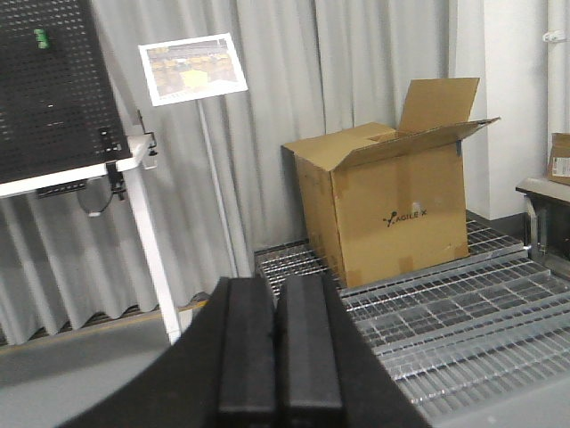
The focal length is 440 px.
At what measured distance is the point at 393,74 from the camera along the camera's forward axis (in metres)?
2.038

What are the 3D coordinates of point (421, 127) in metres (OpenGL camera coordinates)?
(0.590, 0.274, -1.785)

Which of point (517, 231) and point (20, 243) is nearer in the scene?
point (20, 243)

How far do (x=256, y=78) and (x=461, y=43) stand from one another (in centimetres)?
95.7

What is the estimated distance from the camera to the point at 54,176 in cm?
117.0

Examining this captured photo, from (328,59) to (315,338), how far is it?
2.041m

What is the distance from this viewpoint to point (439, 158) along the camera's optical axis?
155.9 cm

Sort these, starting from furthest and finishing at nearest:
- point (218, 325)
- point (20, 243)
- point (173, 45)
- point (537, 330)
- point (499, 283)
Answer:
point (20, 243)
point (499, 283)
point (537, 330)
point (173, 45)
point (218, 325)

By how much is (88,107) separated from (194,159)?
79.3 cm

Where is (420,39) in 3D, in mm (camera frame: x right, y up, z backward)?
(659, 704, -2012)

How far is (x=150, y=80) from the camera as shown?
1360 mm

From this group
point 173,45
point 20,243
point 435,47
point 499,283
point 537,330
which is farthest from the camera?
point 435,47

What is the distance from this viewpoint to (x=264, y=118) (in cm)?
204.0

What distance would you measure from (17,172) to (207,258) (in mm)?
1028

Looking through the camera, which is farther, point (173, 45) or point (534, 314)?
point (534, 314)

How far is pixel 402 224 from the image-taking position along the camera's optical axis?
158.4cm

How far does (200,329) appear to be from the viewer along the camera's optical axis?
0.090 meters

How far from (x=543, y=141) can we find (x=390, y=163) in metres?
1.074

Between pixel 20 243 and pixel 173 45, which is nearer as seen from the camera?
pixel 173 45

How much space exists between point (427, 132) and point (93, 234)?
1.428 meters

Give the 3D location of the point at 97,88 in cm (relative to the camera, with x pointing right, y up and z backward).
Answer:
(-47.0, 28.0, -116.9)

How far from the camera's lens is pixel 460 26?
201.3 cm

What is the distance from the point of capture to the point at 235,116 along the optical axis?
1.966m
